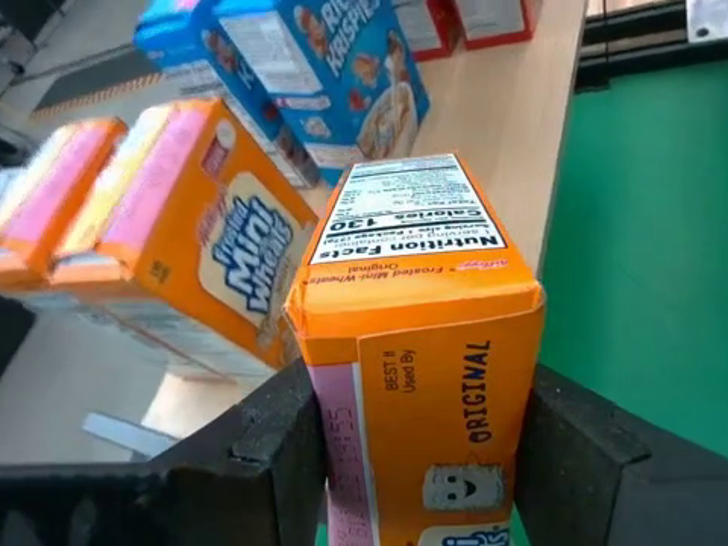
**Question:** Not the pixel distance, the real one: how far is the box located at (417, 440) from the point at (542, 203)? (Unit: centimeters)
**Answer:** 18 centimeters

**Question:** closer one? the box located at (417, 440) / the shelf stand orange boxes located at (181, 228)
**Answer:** the box

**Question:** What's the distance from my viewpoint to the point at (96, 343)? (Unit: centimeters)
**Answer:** 191 centimeters

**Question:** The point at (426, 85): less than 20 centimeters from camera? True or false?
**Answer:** false

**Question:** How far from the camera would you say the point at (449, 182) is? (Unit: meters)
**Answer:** 0.11 meters

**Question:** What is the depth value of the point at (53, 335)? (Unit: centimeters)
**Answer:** 206 centimeters

